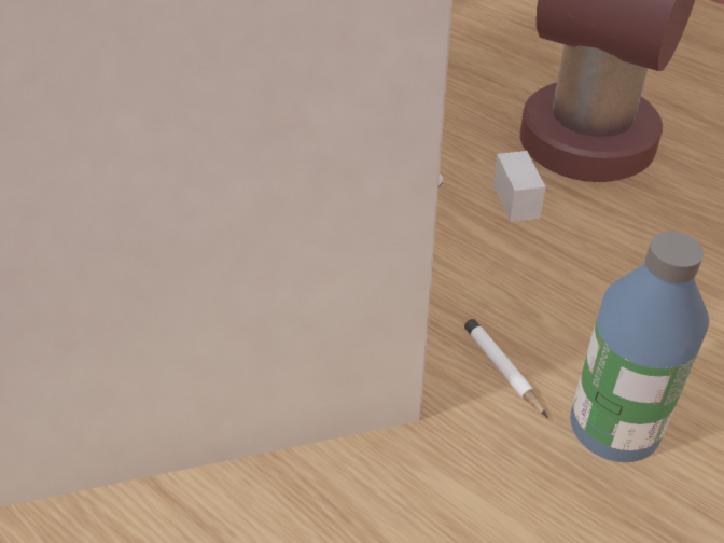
depth reading for the bottle @ column 641, row 352: 0.500 meters.
the block @ column 518, row 186 z distance from camera: 0.733 meters.
closer to viewer the spot at pixel column 259, row 93 vs the pen @ column 503, row 364: The spot at pixel column 259, row 93.
